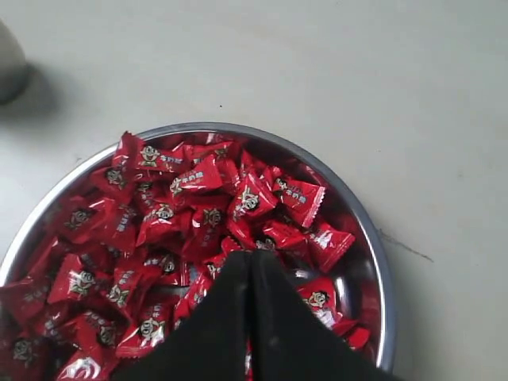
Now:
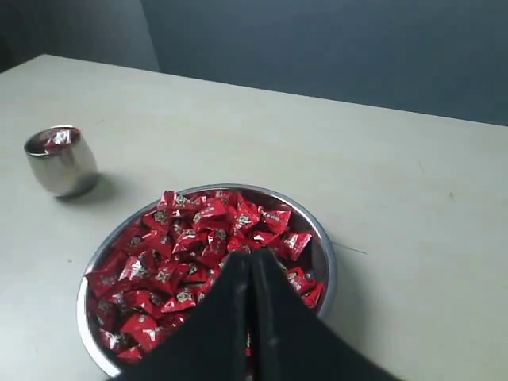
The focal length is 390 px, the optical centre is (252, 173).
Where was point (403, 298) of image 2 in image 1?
[480, 346]
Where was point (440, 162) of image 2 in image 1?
out of view
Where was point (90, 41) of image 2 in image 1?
out of view
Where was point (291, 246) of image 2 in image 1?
[321, 248]
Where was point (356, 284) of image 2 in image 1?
[412, 315]
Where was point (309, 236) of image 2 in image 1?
[351, 237]
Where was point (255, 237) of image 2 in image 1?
[266, 231]
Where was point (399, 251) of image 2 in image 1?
[482, 261]
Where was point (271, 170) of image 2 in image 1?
[295, 86]
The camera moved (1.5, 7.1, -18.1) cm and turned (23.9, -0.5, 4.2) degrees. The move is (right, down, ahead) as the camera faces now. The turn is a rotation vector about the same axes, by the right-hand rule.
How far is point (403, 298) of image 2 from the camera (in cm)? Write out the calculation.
In image 1: (480, 346)
Lens distortion: small
With the camera's turn undone = (480, 346) rotated by (-23.9, 0.5, -4.2) degrees = (589, 578)
Parallax in y = 578 − 298 = 280 px
Pixels from centre = 578 − 173 = 405 px
Depth = (focal length × move down − pixels from centre × move ahead) / parallax = (390 × 7.1 − 405 × (-18.1)) / 280 = (2769 − (-7330.5)) / 280 = 10099.5 / 280 = 36.1 cm
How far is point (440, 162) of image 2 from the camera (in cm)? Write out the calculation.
In image 1: out of view, so can't triangulate
Estimated depth ≈ 50.5 cm
